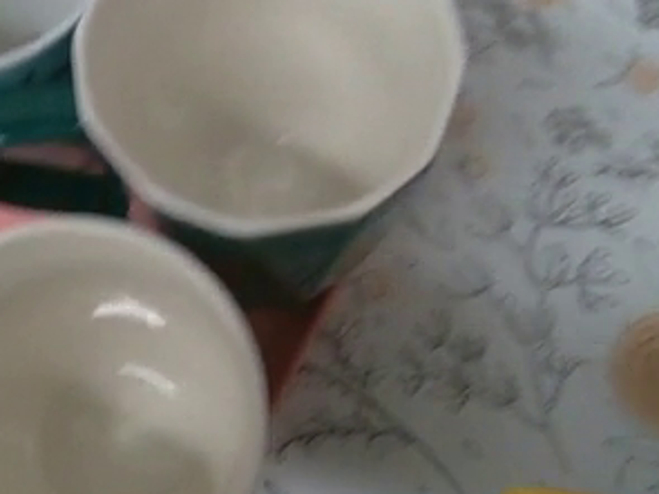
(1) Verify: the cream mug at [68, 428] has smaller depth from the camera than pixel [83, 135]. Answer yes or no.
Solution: No.
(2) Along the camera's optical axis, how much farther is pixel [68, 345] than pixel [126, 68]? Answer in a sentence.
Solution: Along the optical axis, pixel [68, 345] is offset behind pixel [126, 68] by 33 mm.
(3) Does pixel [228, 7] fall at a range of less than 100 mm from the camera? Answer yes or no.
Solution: No.
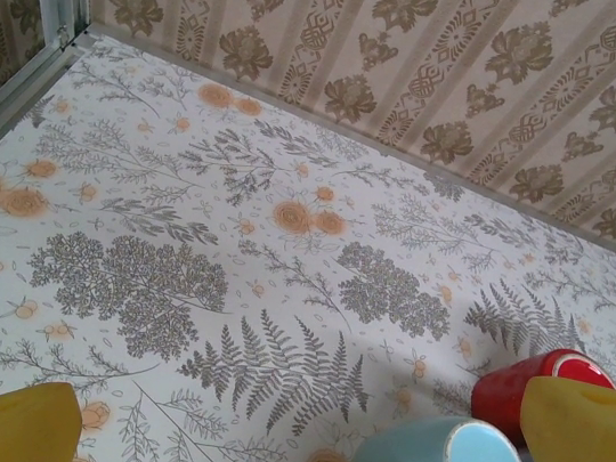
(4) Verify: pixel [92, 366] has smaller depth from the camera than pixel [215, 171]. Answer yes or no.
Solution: Yes.
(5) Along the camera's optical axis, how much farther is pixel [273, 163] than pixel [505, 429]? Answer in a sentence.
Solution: Along the optical axis, pixel [273, 163] is offset behind pixel [505, 429] by 120 mm.
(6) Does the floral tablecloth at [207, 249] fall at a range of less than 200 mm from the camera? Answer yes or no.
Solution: No.
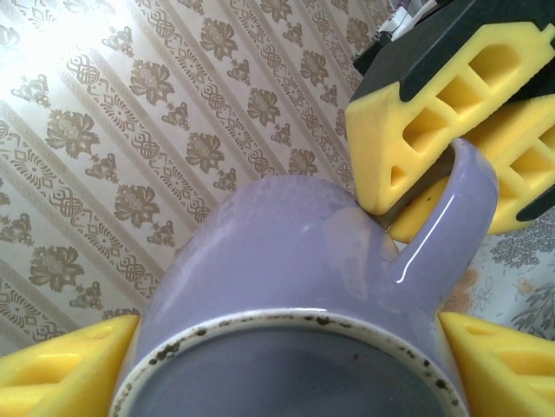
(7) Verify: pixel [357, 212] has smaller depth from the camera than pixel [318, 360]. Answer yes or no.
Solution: No.
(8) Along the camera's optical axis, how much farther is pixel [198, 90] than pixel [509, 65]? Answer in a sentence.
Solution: Along the optical axis, pixel [198, 90] is offset behind pixel [509, 65] by 479 mm.
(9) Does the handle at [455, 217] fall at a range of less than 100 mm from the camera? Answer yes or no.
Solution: Yes.
